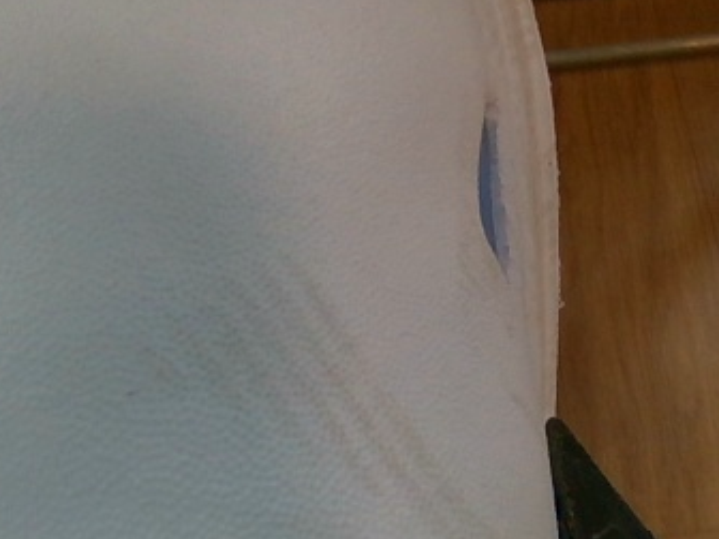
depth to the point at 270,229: 64 mm
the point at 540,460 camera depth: 77 mm
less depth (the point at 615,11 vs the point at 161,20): the point at 161,20
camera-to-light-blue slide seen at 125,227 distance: 63 mm
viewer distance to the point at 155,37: 68 mm
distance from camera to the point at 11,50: 67 mm
